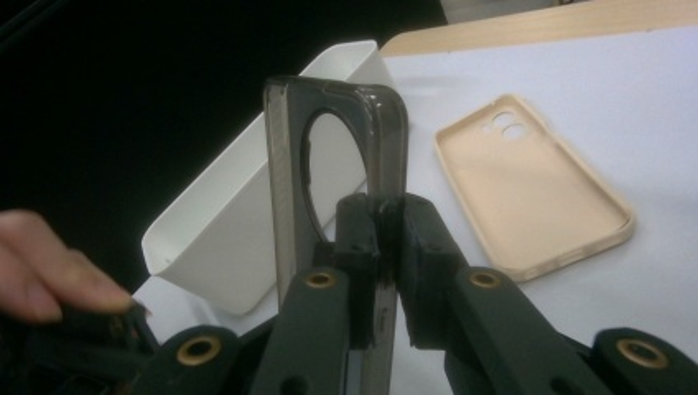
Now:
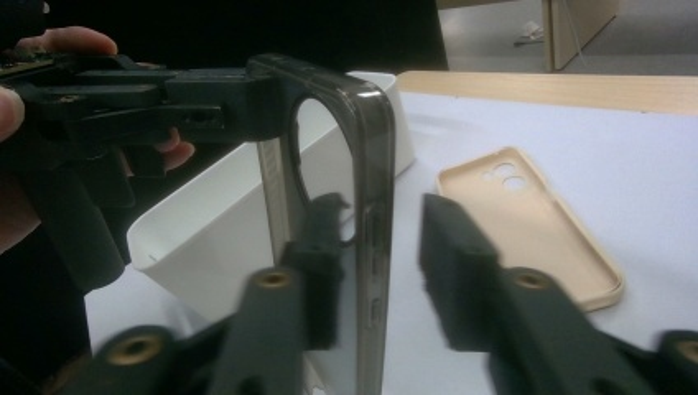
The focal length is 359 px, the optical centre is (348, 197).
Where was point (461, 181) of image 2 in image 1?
[459, 139]
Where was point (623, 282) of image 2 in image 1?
[632, 217]
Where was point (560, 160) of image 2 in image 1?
[560, 99]
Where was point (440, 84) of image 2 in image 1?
[432, 41]
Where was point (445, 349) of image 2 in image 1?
hidden
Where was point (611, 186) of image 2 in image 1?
[616, 118]
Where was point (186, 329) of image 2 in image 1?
[214, 324]
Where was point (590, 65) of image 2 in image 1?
out of view
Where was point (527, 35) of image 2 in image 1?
out of view
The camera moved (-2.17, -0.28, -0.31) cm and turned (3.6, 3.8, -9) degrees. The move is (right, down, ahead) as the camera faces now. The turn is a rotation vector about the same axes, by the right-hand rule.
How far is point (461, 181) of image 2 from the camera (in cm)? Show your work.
Match in image 1: (459, 139)
Lens distortion: small
Without the rotation = (459, 139) rotated by (-3.6, -3.8, 9) degrees = (439, 178)
Parallax in x = 439 - 461 = -22 px
Pixels from centre = 439 - 348 = 91 px
Depth = (focal length * move right - pixels from centre * move ahead) / parallax = (359 * (-2.17) - 91 * (-0.31)) / (-22) = (-779.03 - (-28.21)) / (-22) = -750.82 / (-22) = 34.1 cm
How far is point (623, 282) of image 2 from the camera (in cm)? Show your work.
Match in image 1: (632, 217)
Lens distortion: small
Without the rotation = (632, 217) rotated by (-3.6, -3.8, 9) degrees = (590, 279)
Parallax in x = 590 - 623 = -33 px
Pixels from centre = 590 - 348 = 242 px
Depth = (focal length * move right - pixels from centre * move ahead) / parallax = (359 * (-2.17) - 242 * (-0.31)) / (-33) = (-779.03 - (-75.02)) / (-33) = -704.01 / (-33) = 21.3 cm
